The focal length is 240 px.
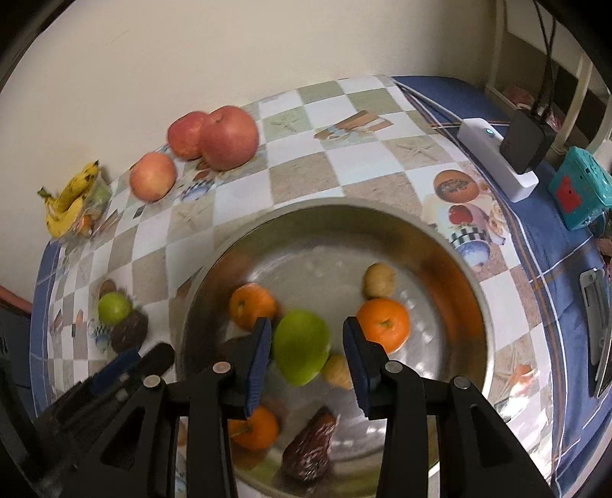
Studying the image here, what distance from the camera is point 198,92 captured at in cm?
27.6

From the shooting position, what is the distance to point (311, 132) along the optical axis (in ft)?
0.86

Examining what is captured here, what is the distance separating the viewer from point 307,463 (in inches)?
4.34

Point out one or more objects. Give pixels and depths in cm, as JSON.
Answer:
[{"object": "steel bowl", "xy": [420, 268], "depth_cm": 16.0}, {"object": "green fruit", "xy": [301, 351], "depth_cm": 13.8}, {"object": "dark brown fruit", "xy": [310, 448], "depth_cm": 11.6}, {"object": "checked bench", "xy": [306, 172], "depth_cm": 22.1}]

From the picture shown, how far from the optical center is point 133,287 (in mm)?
224

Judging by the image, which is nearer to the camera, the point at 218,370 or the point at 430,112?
the point at 218,370

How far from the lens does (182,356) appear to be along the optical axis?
152 mm

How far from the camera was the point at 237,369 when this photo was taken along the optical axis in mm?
77

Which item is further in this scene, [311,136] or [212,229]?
[311,136]

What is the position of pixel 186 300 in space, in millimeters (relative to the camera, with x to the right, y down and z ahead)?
(-94, 29, 167)

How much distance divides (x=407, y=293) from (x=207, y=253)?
18.0 centimetres

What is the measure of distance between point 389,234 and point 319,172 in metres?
0.10

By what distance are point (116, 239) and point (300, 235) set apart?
11.38 inches

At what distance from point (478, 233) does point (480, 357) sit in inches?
4.31

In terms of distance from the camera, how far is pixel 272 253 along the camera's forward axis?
0.623 ft

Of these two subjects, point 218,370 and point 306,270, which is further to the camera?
point 306,270

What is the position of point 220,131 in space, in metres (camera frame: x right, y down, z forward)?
(-0.090, -0.141, 0.212)

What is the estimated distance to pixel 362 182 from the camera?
20.1cm
